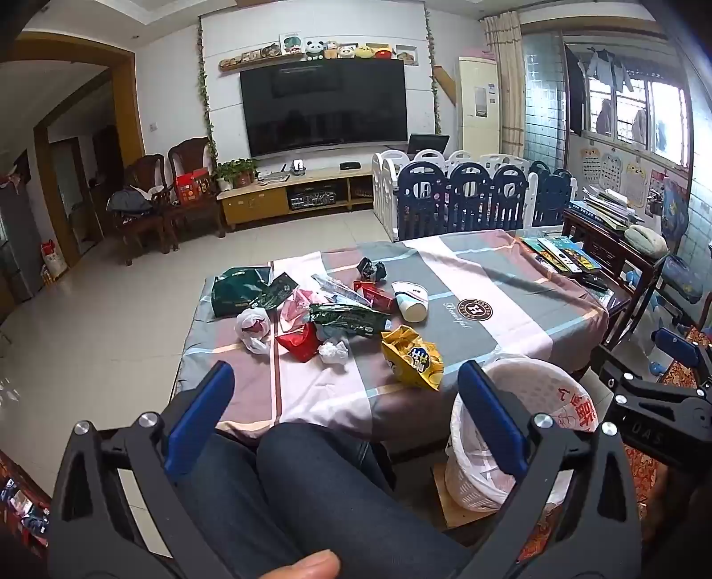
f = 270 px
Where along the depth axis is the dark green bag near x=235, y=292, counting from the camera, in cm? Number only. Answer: 59.2
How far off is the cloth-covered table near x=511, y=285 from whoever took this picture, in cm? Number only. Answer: 60.9
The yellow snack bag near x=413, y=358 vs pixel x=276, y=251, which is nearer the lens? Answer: yellow snack bag near x=413, y=358
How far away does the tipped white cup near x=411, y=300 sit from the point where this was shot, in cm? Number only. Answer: 53.5
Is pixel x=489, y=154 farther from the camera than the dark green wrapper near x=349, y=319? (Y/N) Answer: Y.
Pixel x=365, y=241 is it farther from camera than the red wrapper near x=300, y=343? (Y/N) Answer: Y.
